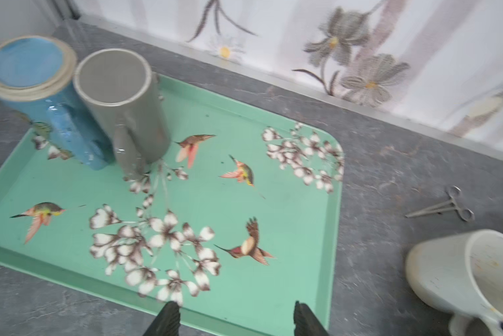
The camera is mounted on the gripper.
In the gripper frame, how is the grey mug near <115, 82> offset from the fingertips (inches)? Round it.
The fingertips will meet the grey mug near <115, 82> after a gripper-frame move of 5 in to the left, 3 in up and 7 in forward.
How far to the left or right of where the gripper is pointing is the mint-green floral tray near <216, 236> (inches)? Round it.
1 in to the left, roughly.
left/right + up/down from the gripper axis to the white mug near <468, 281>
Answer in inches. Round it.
Shift 10 in to the right and 4 in down.
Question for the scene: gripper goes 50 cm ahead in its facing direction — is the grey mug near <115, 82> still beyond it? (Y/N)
N
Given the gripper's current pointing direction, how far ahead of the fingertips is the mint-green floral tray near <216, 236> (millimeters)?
Roughly 180 mm ahead of the tips.
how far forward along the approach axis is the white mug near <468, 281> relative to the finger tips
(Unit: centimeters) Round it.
Around 10 cm to go.
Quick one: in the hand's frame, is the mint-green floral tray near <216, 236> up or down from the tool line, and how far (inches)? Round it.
Move the gripper 4 in down.
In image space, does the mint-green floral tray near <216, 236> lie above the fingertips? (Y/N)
Y.
